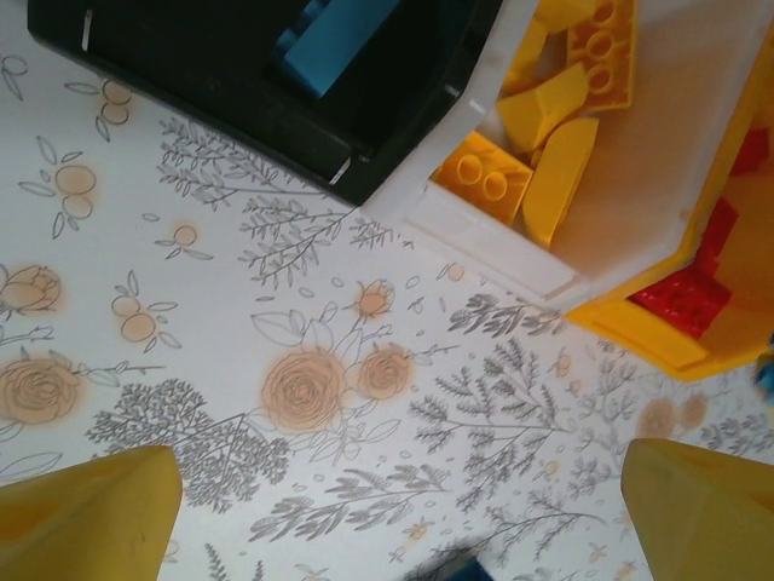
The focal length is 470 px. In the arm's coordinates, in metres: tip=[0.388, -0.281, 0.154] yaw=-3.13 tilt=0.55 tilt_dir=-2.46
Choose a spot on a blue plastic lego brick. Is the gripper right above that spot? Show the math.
Blue plastic lego brick: pixel (329, 45)
Where the gripper would land: (270, 335)
Offset right in the picture ≈ 0.019 m
Offset up in the picture ≈ 0.115 m
Picture right, in the arm's axes = (cos(yaw), sin(yaw)) = (cos(-3.13), sin(-3.13)) = (-1.000, -0.012)
Picture up, in the arm's axes = (-sin(yaw), cos(yaw)) = (0.012, -1.000)
Move = offset right * picture right + offset up * picture up = 0.019 * (-1.000, -0.012) + 0.115 * (0.012, -1.000) = (-0.018, -0.115) m
Goal = tip + move = (0.388, -0.281) + (-0.018, -0.115) = (0.370, -0.396) m
Distance to move = sqrt((-0.018)^2 + (-0.115)^2) = 0.116 m
Lined up (within 0.02 m)? 0.116 >= 0.02, so no
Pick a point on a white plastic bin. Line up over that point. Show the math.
White plastic bin: pixel (699, 45)
Where the gripper would land: (270, 335)
Offset right in the picture ≈ 0.192 m
Offset up in the picture ≈ 0.131 m
Picture right, in the arm's axes = (cos(yaw), sin(yaw)) = (cos(-3.13), sin(-3.13)) = (-1.000, -0.012)
Picture up, in the arm's axes = (-sin(yaw), cos(yaw)) = (0.012, -1.000)
Move = offset right * picture right + offset up * picture up = 0.192 * (-1.000, -0.012) + 0.131 * (0.012, -1.000) = (-0.190, -0.133) m
Goal = tip + move = (0.388, -0.281) + (-0.190, -0.133) = (0.198, -0.414) m
Distance to move = sqrt((-0.190)^2 + (-0.133)^2) = 0.232 m
Already lined up (within 0.02 m)? 0.232 >= 0.02, so no
